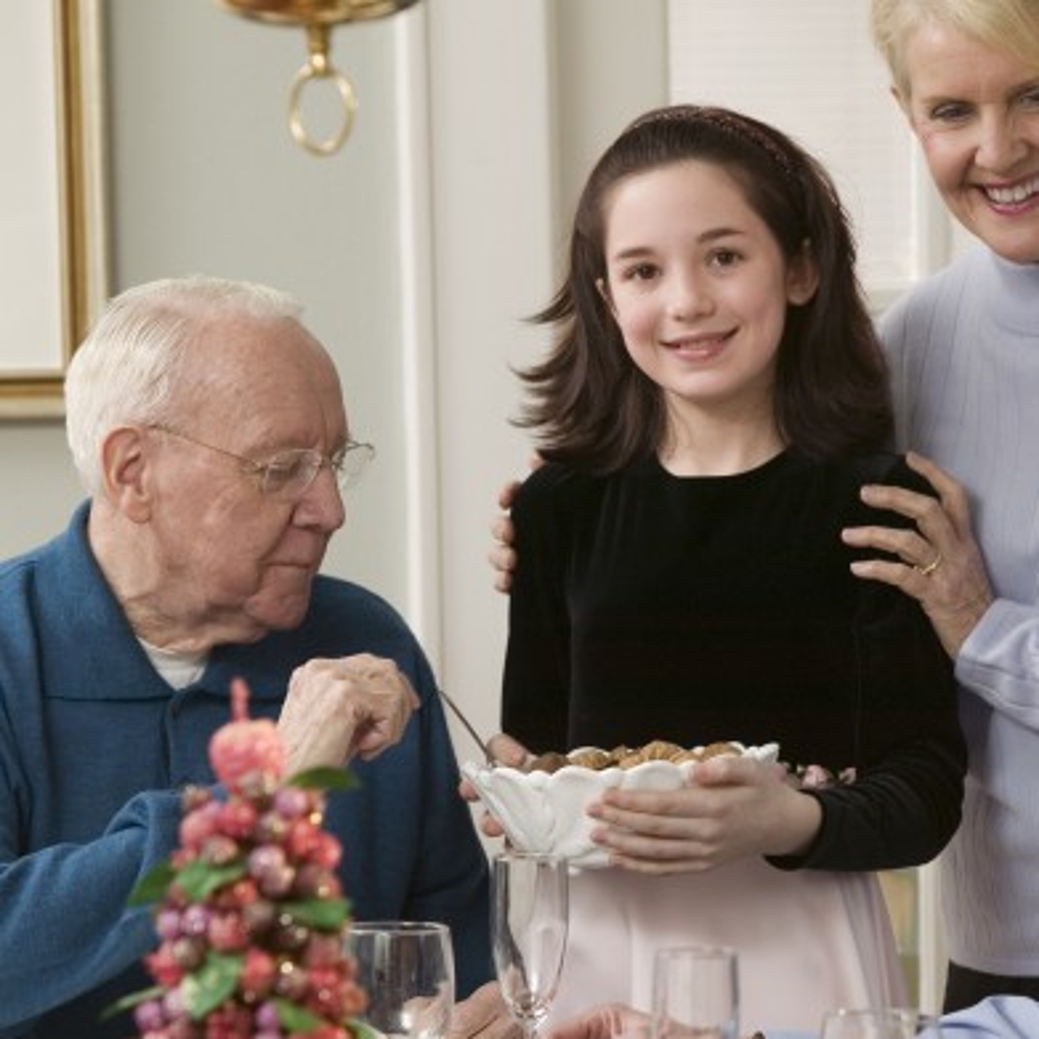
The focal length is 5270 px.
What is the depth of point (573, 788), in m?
4.101
